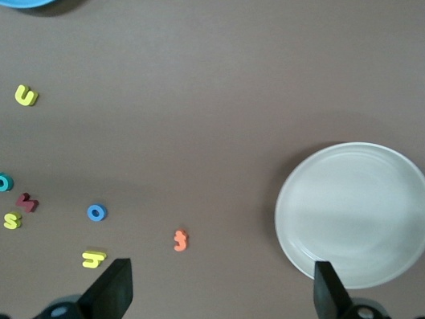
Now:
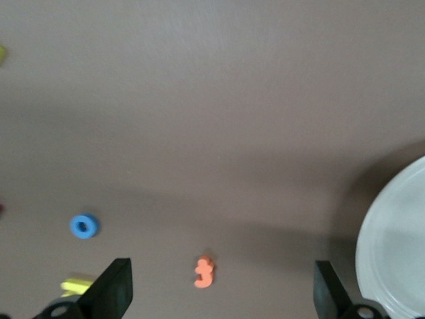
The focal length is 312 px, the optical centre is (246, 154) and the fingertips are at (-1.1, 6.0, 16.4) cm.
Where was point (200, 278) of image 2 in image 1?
[178, 244]
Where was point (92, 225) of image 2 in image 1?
[102, 211]
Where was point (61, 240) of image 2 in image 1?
[80, 224]
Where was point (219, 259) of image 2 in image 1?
[190, 230]
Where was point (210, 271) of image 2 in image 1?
[184, 239]
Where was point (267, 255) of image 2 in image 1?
[222, 225]
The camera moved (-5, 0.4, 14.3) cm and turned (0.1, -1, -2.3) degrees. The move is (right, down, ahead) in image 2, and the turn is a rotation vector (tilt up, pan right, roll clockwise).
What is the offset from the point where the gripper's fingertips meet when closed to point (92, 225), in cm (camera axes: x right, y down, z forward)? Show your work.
Match in image 1: (102, 211)
Lens distortion: small
Without the rotation = (102, 211) rotated by (-0.1, 1, 2.3) degrees = (106, 205)
Disparity in y = 205 - 225 = -20 px
Pixels from centre = 205 - 154 = 51 px
Depth = (focal length * move down - pixels from centre * move ahead) / disparity = (312 * 0.4 - 51 * 14.3) / (-20) = (124.8 - 729.3) / (-20) = -604.5 / (-20) = 30.2 cm
Right of the camera = (x - centre x) * depth / focal length = (92 - 246) * 30.2 / 312 = -14.9 cm
Down from the camera = (y - centre y) * depth / focal length = (225 - 154) * 30.2 / 312 = 6.9 cm
From the fingertips = (right, down, depth) - fingertips = (-14.9, 6.9, 30.2) - (-1.1, 6.0, 16.4) = (-13.8, 0.9, 13.8) cm
Is that point where the fingertips would close? no
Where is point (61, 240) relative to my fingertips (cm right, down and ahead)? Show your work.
Match in image 1: (80, 224)
Lens distortion: small
Without the rotation = (80, 224) rotated by (-0.1, 1, 2.3) degrees = (84, 217)
Disparity in x = 84 - 61 = 23 px
Pixels from centre = 84 - 246 = -162 px
Depth = (focal length * move right - pixels from centre * move ahead) / disparity = (312 * (-5) - (-162) * 14.3) / 23 = (-1560 - (-2316.6)) / 23 = 756.6 / 23 = 32.9 cm
Right of the camera ~ -19.7 cm
Down from the camera ~ 9.2 cm
From the fingertips = (right, down, depth) - fingertips = (-19.7, 9.2, 32.9) - (-1.1, 6.0, 16.4) = (-18.6, 3.2, 16.5) cm
Is that point where the fingertips would close? no
